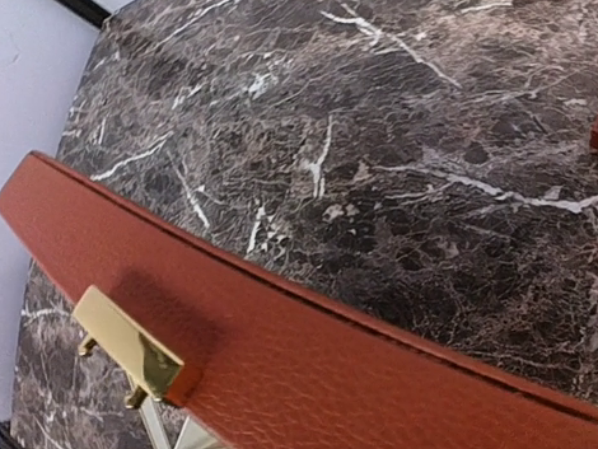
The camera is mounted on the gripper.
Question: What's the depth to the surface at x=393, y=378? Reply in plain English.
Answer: Approximately 6.5 cm.

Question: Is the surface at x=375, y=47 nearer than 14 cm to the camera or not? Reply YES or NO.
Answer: NO

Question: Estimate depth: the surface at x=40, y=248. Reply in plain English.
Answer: Approximately 11.1 cm.

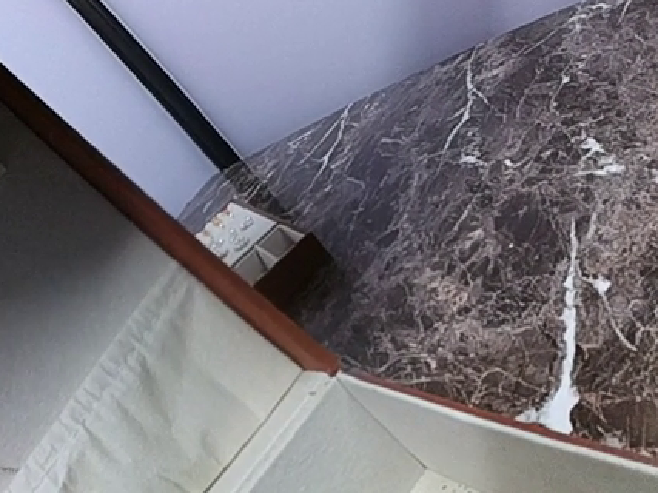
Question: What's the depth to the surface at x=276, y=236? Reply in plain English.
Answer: Approximately 39.4 cm.

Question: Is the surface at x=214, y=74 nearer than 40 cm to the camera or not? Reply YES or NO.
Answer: NO

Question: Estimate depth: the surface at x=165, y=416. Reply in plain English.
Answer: Approximately 15.0 cm.

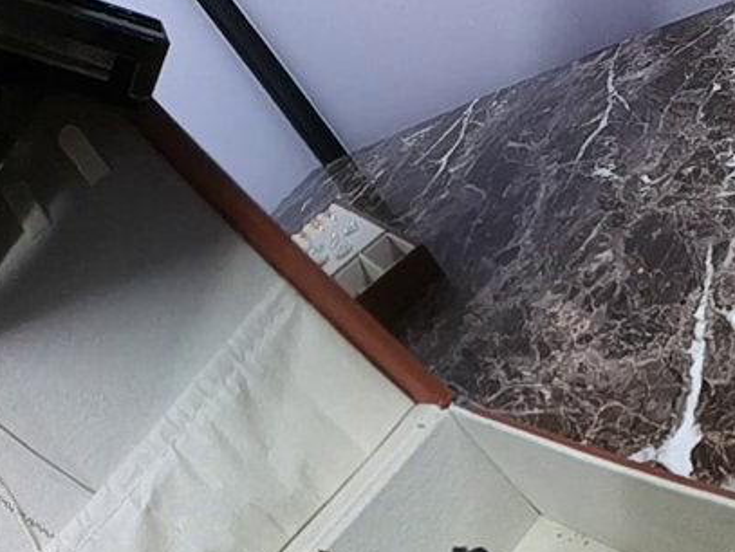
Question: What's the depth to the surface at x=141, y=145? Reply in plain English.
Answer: Approximately 17.5 cm.

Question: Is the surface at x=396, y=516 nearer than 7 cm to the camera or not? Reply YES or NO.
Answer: NO

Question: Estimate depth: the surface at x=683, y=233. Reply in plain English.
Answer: Approximately 25.2 cm.

